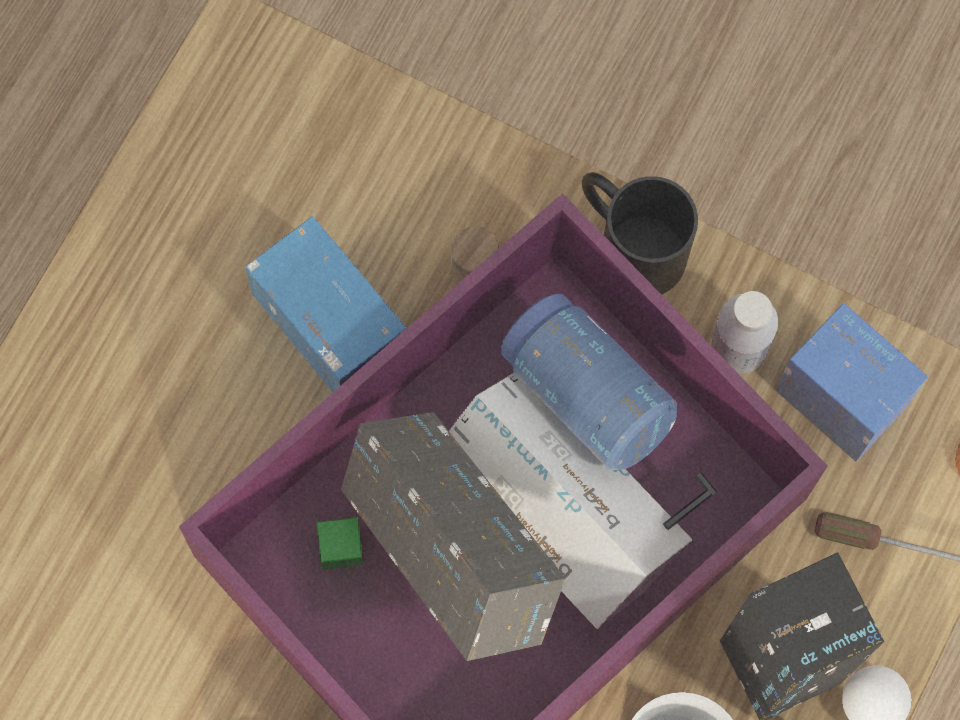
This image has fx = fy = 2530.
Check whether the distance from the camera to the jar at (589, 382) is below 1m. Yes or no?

No

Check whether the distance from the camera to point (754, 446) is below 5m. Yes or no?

Yes

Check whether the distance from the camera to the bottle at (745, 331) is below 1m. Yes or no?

No

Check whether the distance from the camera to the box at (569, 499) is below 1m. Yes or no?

No

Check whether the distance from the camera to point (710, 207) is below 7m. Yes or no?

Yes

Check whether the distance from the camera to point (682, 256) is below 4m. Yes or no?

Yes

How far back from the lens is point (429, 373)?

About 2.08m from the camera.

